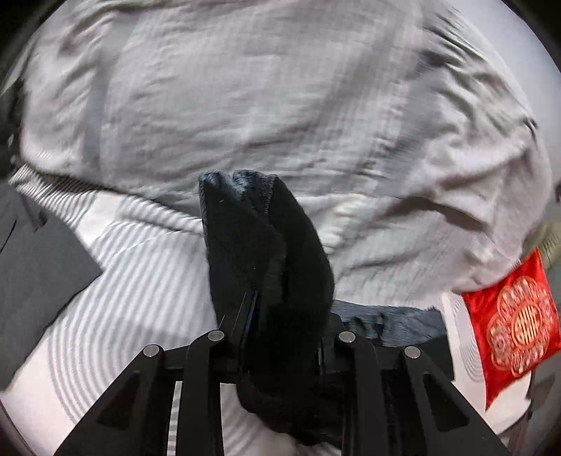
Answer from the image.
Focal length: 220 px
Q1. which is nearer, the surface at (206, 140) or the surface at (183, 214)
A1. the surface at (206, 140)

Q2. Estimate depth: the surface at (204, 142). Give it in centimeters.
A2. 22.7 centimeters

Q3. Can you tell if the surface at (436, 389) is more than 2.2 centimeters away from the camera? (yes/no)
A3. yes

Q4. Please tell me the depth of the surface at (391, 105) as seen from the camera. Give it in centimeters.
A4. 21.7 centimeters

